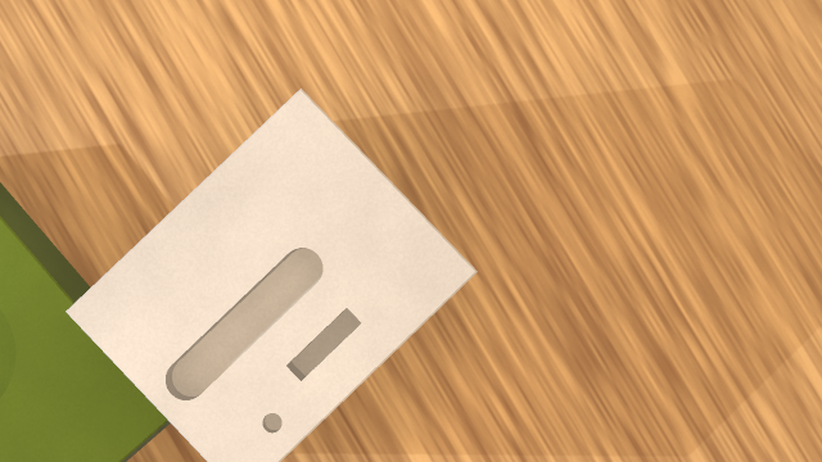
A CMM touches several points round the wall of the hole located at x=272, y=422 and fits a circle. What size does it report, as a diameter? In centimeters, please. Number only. 0.5
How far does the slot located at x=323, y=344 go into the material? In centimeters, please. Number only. 1.1
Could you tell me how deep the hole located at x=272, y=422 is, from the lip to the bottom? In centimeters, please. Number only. 0.4
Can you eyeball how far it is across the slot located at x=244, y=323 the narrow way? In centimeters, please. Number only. 1.1
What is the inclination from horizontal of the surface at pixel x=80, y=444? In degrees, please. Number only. 0
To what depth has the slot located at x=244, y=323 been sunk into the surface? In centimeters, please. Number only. 0.7
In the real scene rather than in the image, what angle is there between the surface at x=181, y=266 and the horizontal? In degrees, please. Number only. 0
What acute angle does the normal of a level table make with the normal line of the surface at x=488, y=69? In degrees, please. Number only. 0
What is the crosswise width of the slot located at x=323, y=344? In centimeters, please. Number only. 0.6
